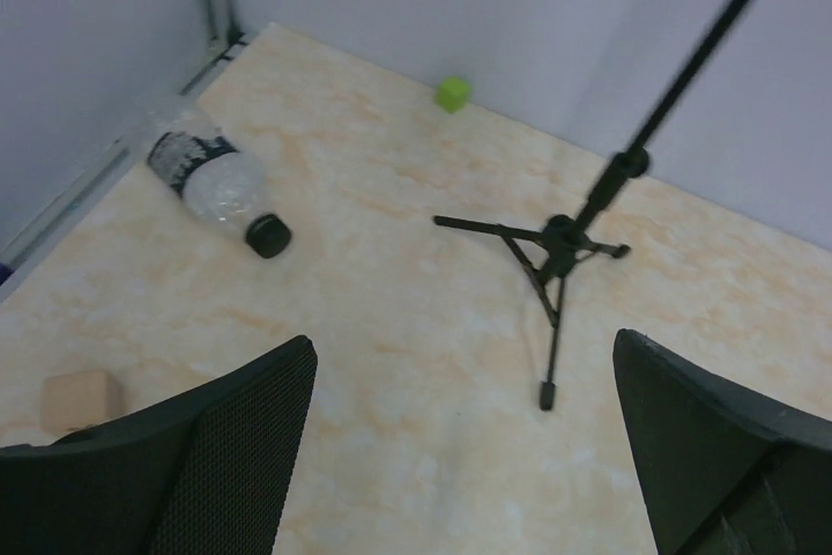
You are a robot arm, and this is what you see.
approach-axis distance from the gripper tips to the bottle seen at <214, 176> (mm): 201
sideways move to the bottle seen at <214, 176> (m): 0.179 to the left
